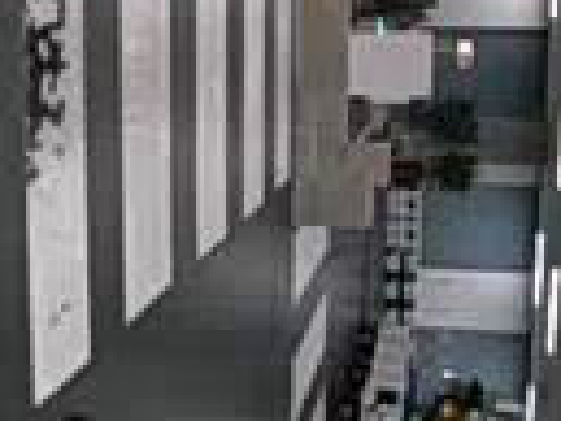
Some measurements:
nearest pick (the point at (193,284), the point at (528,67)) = The point at (193,284).
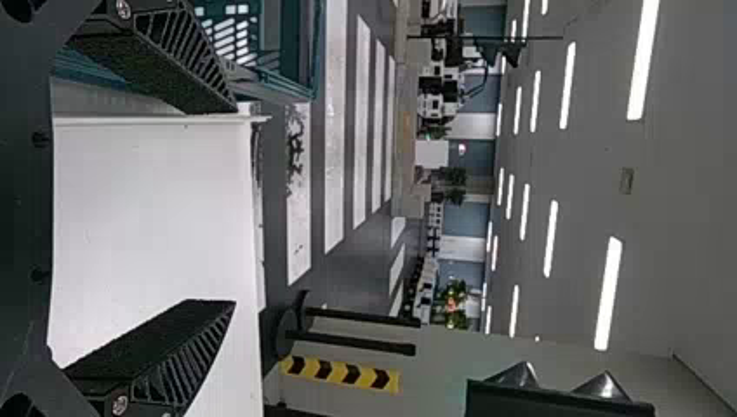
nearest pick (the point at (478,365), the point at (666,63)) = The point at (478,365).
